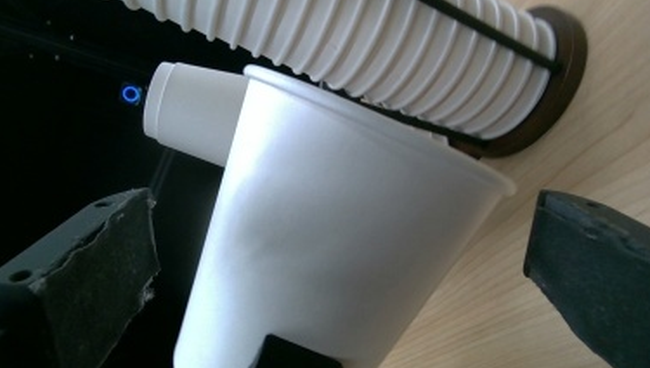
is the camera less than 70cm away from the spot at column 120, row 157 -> No.
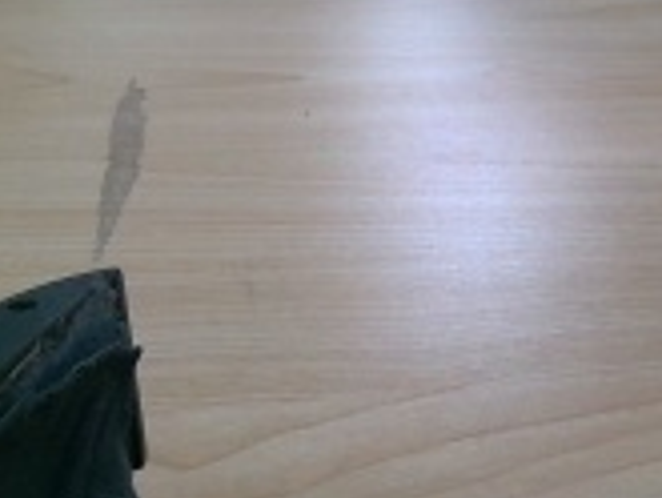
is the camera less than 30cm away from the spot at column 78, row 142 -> Yes.
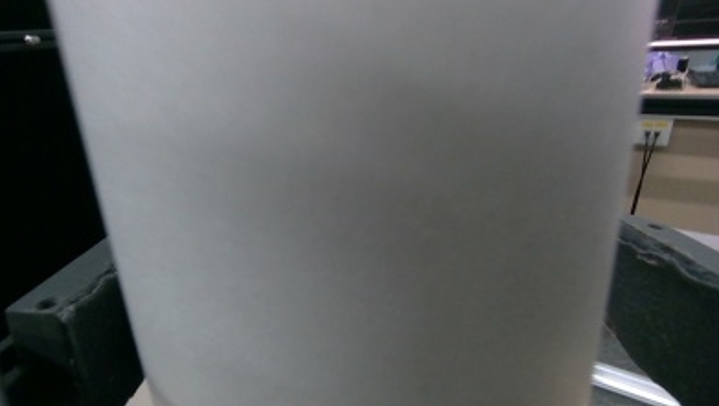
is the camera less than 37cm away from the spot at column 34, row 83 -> No.
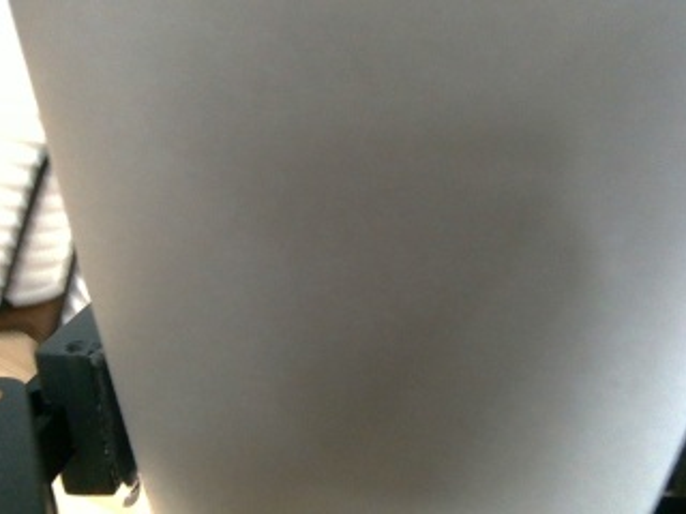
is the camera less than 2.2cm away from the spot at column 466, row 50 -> No.
